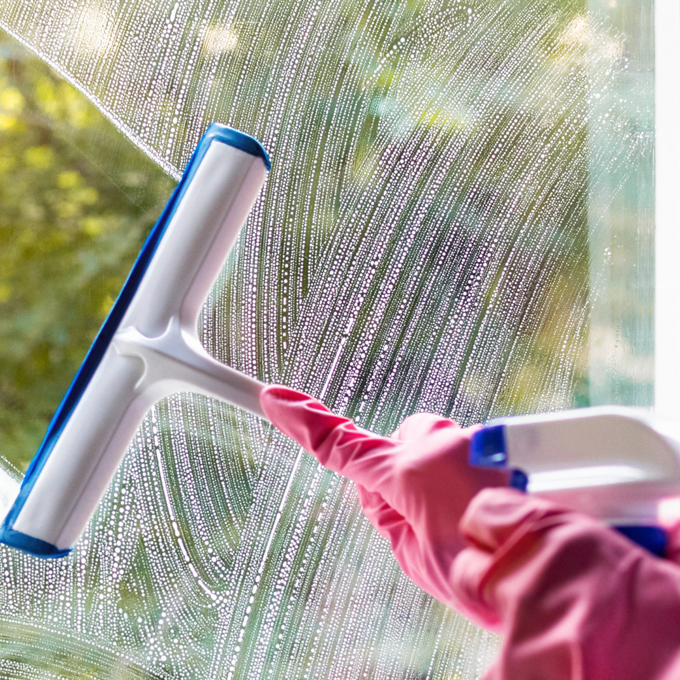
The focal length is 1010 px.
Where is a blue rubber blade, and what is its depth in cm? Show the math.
Pixel: (109, 332)
Edge pixels: (4, 541), (223, 125)
Size in pixels = √((223 − 4)² + (541 − 125)²) = 470 px
True size ≈ 24.0 cm
Distance = focal length × true size / size in pixels = 1010 × 24.0 / 470 = 51.6 cm
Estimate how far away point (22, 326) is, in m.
0.580
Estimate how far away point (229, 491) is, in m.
0.600
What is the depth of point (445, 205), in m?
0.608
